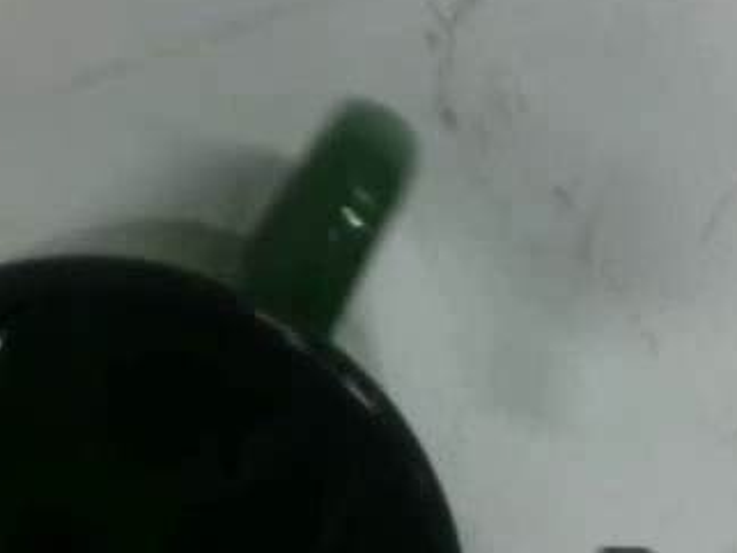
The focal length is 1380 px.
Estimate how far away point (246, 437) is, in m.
0.21
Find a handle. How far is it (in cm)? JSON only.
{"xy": [322, 226], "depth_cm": 22.7}
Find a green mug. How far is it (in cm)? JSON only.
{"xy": [76, 476], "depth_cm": 22.1}
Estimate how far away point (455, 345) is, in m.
0.24
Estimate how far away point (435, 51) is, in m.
0.23
